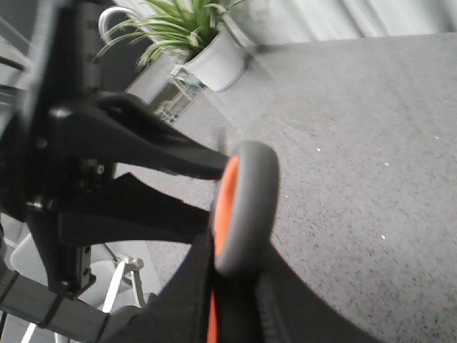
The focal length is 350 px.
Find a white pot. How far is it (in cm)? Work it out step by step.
Position in the image: (219, 64)
Edges: (201, 80), (238, 46)
Apparent span = sqrt((238 - 201)**2 + (80 - 46)**2) = 50 px
Physical span ~ 15.3 cm
Distance = focal length * physical span / apparent span = 350 * 15.3 / 50 = 107.1 cm
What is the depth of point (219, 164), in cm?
17.1
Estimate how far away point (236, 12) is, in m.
1.07
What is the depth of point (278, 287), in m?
0.08
